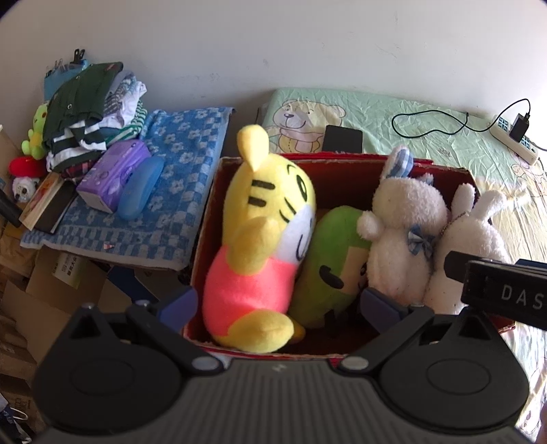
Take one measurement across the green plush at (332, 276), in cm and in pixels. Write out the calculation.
Actual size ≈ 12.3 cm
Edges: (315, 328), (356, 209)
Apparent size = √((356 - 315)² + (328 - 209)²) = 126 px
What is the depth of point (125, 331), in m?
0.080
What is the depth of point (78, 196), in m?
0.447
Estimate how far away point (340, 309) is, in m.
0.228
